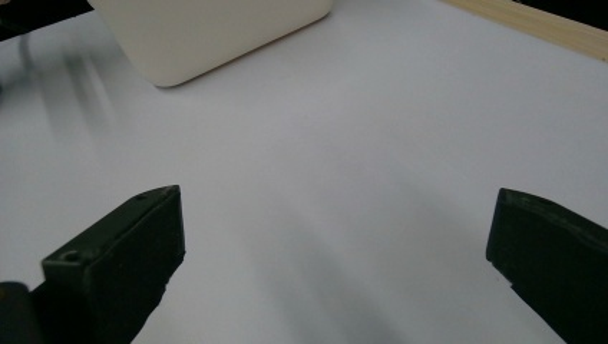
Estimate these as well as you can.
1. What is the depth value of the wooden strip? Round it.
Roughly 30 cm.
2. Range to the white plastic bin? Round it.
Looks like 29 cm.
